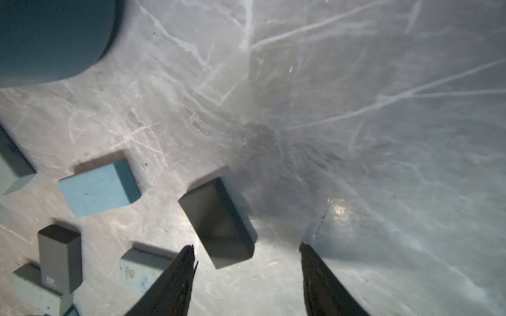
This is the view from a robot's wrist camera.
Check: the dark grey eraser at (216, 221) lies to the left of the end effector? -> Yes.
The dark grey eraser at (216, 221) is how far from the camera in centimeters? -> 9.6 cm.
